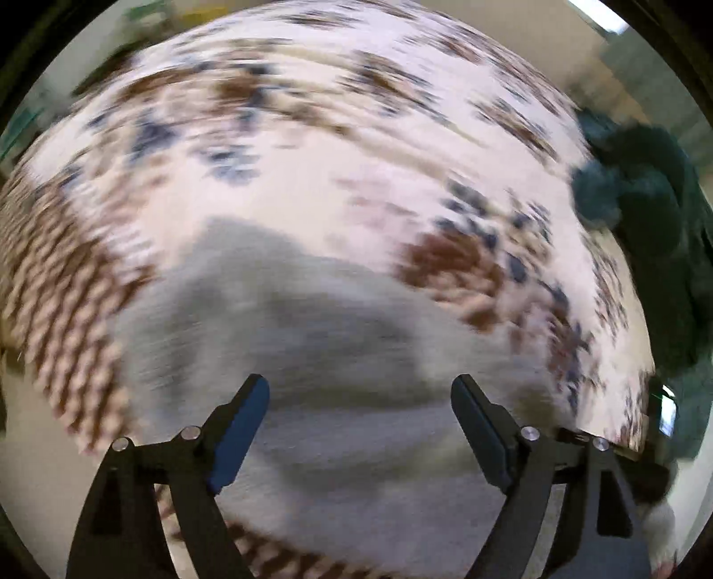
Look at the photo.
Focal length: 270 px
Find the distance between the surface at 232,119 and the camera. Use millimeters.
Around 260 millimeters
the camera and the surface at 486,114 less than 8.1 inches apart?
No
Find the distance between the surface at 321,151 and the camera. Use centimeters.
Around 27.8 centimeters
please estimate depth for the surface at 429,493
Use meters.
Around 0.206 meters
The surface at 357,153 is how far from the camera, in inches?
Around 11.5 inches
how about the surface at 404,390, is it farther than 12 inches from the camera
No
